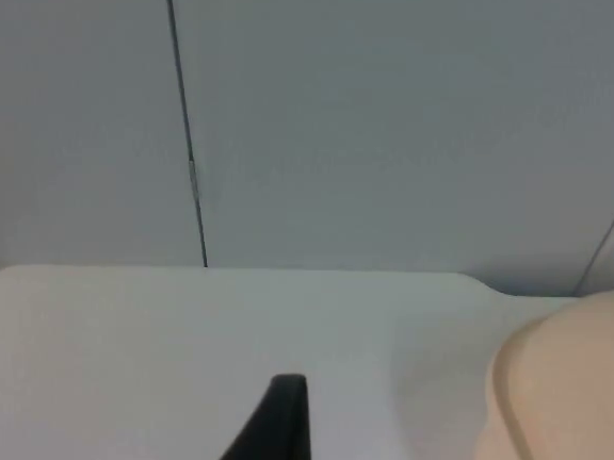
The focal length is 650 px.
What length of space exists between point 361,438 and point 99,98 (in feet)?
1.134

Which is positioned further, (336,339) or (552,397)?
(336,339)

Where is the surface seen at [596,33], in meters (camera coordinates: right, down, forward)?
(0.207, -0.141, 0.469)

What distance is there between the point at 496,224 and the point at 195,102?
0.304 m

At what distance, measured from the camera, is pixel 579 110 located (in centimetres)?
52.2

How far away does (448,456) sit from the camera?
541 mm

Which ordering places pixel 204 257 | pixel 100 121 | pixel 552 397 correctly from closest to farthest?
pixel 552 397 → pixel 100 121 → pixel 204 257

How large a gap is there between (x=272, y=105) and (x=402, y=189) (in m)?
0.147

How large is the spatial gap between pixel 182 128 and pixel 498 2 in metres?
0.256

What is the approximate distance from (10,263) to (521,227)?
0.504 m

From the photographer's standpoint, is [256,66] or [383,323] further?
[383,323]

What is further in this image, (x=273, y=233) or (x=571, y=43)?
(x=273, y=233)

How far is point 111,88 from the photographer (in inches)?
19.76

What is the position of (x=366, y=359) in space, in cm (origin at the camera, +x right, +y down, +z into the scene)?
(5.5, 12.0, 60.3)

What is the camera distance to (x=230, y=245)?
644mm

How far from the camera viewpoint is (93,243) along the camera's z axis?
640mm

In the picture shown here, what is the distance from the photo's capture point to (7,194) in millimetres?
589

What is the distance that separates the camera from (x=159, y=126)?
53.0 cm

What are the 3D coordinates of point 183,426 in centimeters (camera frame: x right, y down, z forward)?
(-10.3, 16.4, 55.0)

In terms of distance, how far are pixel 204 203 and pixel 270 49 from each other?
0.176m

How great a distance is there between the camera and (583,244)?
647 millimetres

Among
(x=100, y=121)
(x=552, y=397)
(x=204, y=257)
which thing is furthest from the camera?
(x=204, y=257)

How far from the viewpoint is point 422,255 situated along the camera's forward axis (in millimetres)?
658
